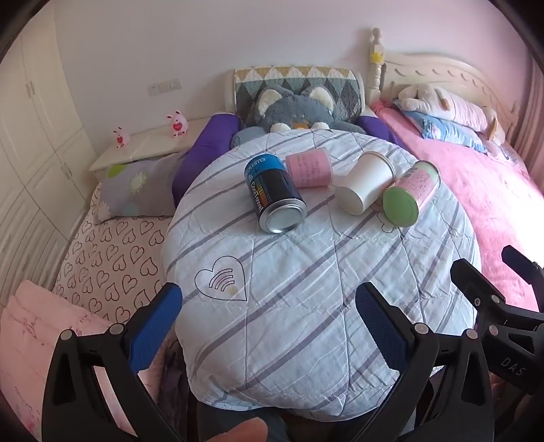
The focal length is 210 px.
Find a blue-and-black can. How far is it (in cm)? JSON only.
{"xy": [280, 206], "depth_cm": 25.2}
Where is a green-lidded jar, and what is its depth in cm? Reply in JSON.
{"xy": [407, 198], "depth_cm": 24.6}
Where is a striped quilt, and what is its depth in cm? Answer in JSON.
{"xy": [271, 329], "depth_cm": 20.7}
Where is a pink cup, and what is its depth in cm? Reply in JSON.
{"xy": [310, 168], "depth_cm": 31.3}
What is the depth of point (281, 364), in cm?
18.0
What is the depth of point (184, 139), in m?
1.064
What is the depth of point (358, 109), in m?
0.919
